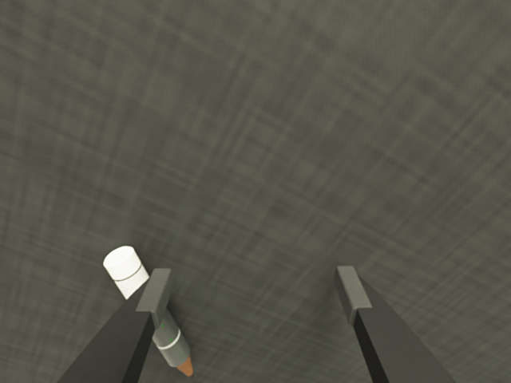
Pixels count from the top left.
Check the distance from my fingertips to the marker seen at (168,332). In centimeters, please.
5.5
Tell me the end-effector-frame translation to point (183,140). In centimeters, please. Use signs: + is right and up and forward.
-2.6, 6.0, 0.7
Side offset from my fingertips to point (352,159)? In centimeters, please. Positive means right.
3.8
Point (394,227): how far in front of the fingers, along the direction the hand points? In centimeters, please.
0.5
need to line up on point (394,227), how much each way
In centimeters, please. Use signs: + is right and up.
6.1, 2.2
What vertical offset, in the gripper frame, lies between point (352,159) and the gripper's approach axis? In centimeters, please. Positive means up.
5.3
